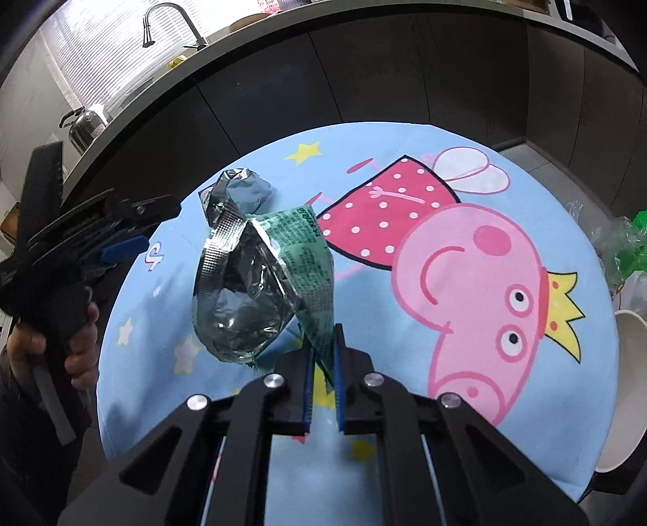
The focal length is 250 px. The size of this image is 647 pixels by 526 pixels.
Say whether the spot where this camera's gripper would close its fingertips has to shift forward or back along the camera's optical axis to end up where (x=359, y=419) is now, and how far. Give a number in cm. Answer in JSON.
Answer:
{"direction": "back", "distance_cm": 6.6}

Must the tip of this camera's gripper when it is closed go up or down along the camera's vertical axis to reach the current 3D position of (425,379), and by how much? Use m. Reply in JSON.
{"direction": "down", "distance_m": 0.025}

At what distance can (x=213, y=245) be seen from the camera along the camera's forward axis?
0.365 feet

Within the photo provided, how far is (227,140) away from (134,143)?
1.022ft

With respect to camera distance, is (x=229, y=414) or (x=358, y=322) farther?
(x=358, y=322)

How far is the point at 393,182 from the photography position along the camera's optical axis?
210 millimetres

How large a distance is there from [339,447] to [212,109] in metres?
0.781

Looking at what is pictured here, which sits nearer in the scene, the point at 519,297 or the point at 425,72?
the point at 519,297

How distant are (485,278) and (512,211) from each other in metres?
0.069

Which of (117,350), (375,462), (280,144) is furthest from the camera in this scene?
(280,144)

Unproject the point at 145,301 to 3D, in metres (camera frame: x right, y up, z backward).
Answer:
(-0.222, -0.040, -0.249)

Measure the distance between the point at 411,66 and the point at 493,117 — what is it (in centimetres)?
52.9

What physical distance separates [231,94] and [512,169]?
0.696 metres

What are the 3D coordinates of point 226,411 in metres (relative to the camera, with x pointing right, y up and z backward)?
(-0.032, -0.046, -0.066)

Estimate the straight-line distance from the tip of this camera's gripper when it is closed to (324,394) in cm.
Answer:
3.8

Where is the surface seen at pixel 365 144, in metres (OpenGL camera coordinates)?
(0.047, 0.145, -0.260)

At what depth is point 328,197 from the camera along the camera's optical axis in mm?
228

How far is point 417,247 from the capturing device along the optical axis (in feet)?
0.548

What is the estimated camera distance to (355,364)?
88mm

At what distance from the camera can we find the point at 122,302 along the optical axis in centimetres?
27.2

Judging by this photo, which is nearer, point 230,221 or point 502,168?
point 230,221

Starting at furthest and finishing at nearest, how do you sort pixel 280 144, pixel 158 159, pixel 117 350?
1. pixel 158 159
2. pixel 280 144
3. pixel 117 350

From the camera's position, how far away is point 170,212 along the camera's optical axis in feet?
0.524

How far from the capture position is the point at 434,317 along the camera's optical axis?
0.138m

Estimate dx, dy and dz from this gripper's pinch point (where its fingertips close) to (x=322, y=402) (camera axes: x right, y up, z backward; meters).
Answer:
(-0.002, -0.042, -0.003)

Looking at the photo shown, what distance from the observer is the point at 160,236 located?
0.317 meters

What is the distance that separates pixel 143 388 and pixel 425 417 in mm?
254
